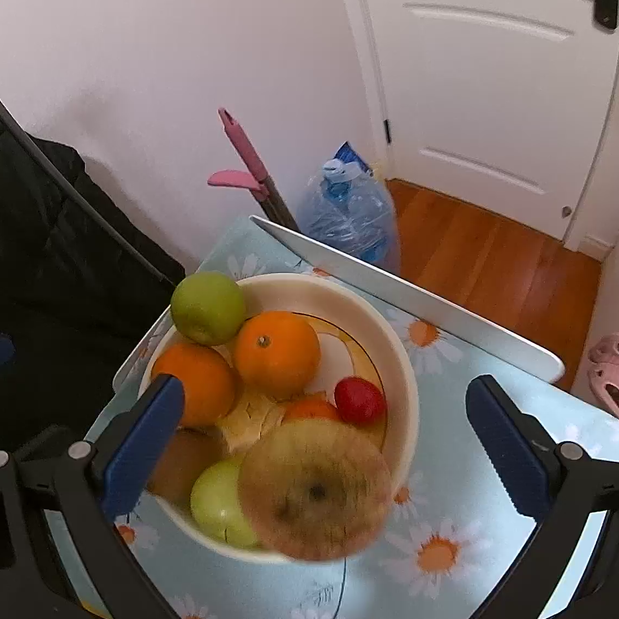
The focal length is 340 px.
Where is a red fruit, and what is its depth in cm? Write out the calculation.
Pixel: (359, 400)
Endpoints: (336, 405), (382, 394)
Size in pixels = √((382 - 336)² + (405 - 394)²) = 47 px
Real size ≈ 2.8 cm
Depth = focal length × real size / size in pixels = 340 × 2.8 / 47 = 20.3 cm
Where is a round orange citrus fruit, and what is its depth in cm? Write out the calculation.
Pixel: (277, 353)
Endpoints: (238, 333), (316, 371)
Size in pixels = √((316 - 238)² + (371 - 333)²) = 87 px
Real size ≈ 5.6 cm
Depth = focal length × real size / size in pixels = 340 × 5.6 / 87 = 21.9 cm
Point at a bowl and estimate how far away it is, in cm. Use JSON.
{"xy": [341, 316], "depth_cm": 23.4}
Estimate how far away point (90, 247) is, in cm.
42.2
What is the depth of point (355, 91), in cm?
102.4
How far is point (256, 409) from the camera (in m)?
0.225
